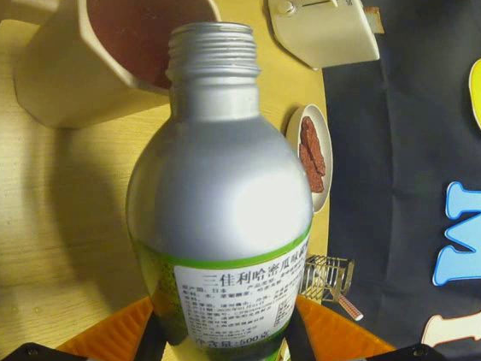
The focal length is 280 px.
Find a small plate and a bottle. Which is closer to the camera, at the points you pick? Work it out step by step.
Small plate: at (319, 128), depth ≈ 52.4 cm
Bottle: at (220, 212), depth ≈ 7.1 cm
Comparison: 7.1 < 52.4
Answer: bottle
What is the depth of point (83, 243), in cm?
20.2
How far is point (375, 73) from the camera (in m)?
0.632
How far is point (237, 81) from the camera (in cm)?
7.6
